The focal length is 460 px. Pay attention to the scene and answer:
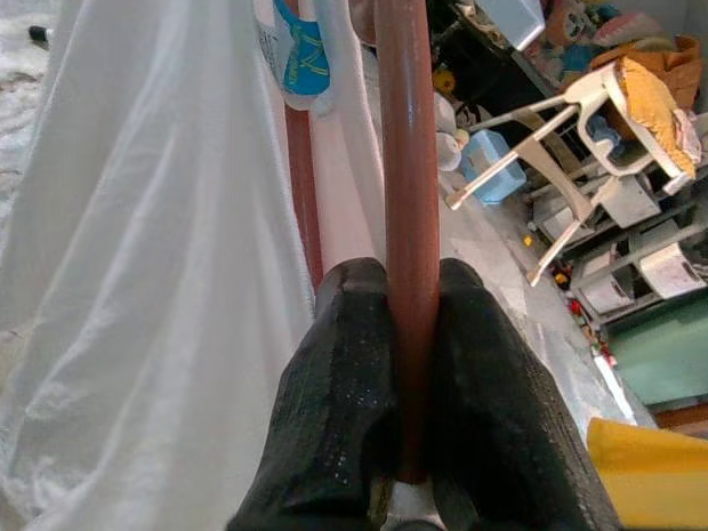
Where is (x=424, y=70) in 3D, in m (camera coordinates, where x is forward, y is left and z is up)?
(0.067, -0.010, 0.028)

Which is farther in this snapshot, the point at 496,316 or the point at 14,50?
the point at 14,50

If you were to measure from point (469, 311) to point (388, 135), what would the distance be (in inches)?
1.12

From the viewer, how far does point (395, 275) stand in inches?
2.71

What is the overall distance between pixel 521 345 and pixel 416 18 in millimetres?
50

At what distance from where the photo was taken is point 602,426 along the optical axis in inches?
24.22

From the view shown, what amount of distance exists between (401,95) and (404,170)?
1.1cm

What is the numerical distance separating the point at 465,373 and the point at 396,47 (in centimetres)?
4.7

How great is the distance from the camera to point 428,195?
67 millimetres

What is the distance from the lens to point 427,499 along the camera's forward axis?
7.1 centimetres

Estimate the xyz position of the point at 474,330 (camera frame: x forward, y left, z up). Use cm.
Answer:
(6.5, -1.7, -0.9)

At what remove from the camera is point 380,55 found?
6.8 centimetres

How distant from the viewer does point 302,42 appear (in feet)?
0.494

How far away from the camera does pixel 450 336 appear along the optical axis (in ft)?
0.215

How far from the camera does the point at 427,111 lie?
6.7cm

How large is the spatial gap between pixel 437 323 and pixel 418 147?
26 millimetres

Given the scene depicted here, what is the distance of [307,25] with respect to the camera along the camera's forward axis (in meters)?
0.148

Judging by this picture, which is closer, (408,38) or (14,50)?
(408,38)

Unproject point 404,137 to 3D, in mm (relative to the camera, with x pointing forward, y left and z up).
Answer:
(66, -7, 18)

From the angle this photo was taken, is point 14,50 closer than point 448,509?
No
